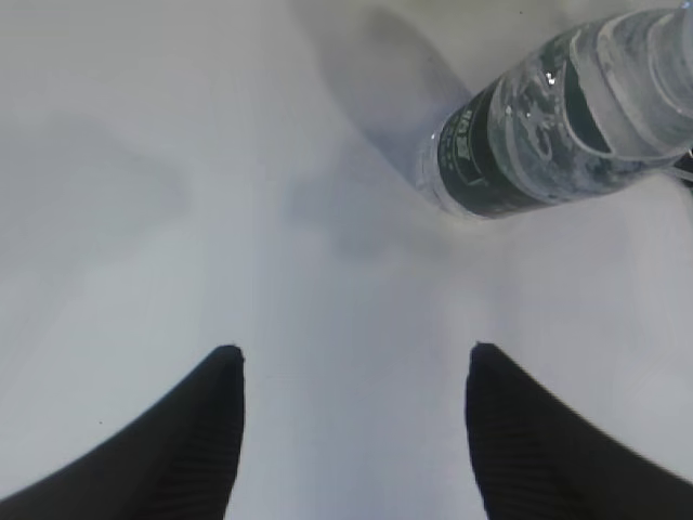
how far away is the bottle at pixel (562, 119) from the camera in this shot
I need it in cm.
Around 17.2 centimeters.
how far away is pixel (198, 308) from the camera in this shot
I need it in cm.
Around 26.0 centimeters.
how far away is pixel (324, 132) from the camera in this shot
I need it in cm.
Around 27.9 centimeters.
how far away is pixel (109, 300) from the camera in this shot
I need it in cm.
Around 25.3 centimeters.
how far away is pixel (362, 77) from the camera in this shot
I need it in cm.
Around 28.5 centimeters.
